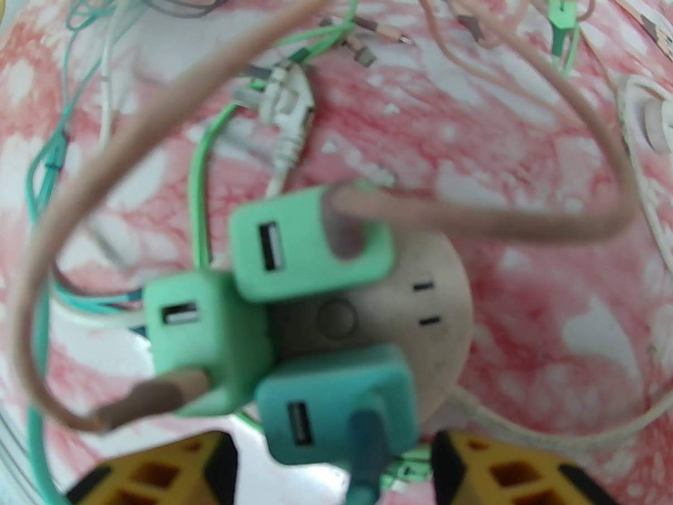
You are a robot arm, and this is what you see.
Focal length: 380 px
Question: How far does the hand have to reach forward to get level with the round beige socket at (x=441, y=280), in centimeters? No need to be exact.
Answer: about 6cm

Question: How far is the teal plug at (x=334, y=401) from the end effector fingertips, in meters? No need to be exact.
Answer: about 0.02m

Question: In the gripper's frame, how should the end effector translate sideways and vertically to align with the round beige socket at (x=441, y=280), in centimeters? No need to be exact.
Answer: right: 4cm / up: 2cm

